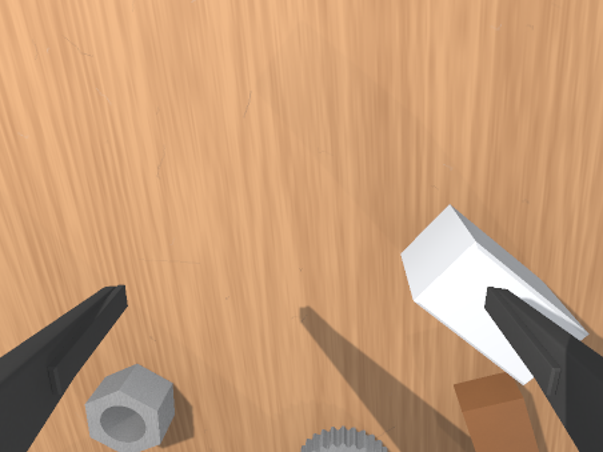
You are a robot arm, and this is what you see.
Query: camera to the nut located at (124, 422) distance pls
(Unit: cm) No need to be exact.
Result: approximately 25 cm
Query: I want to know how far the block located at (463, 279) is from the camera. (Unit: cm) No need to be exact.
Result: approximately 16 cm
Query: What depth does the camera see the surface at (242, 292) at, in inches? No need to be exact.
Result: approximately 9 in
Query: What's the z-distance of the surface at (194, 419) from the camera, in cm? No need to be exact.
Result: approximately 25 cm
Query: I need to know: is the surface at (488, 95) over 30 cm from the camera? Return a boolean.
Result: false
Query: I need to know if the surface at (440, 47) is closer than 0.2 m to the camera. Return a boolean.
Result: true
